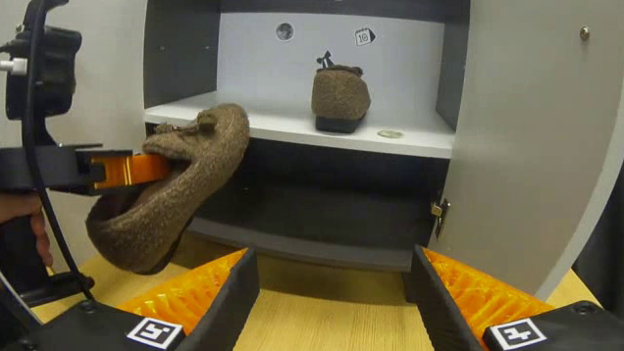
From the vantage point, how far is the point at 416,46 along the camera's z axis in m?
0.555

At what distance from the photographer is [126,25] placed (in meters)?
0.349

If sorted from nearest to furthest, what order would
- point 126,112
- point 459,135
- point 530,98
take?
point 530,98
point 459,135
point 126,112

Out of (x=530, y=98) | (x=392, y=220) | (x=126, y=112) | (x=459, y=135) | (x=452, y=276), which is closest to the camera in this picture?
(x=452, y=276)

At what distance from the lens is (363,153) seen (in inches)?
25.14

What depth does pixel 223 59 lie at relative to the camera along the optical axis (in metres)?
0.651

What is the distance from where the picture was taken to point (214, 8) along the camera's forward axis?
0.570 meters

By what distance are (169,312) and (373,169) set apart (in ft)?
1.926

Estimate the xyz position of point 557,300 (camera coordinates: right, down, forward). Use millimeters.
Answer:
(469, 317, 433)

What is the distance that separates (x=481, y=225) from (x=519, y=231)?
2.84 inches

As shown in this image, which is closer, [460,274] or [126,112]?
[460,274]

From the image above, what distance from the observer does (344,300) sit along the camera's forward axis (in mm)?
489

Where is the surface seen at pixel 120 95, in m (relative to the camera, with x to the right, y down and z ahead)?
(-0.287, -0.119, 0.387)

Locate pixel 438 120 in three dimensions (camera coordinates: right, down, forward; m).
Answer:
(0.226, -0.108, 0.521)

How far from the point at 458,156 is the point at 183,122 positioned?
15.15 inches

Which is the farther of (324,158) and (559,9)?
(324,158)

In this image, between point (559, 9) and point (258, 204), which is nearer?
point (559, 9)

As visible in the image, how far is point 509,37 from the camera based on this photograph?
198 mm

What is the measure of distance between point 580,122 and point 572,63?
39mm

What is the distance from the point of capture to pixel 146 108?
465mm

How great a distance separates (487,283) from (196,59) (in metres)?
0.645

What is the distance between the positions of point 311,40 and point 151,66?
332 mm

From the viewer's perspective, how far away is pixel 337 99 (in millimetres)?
389
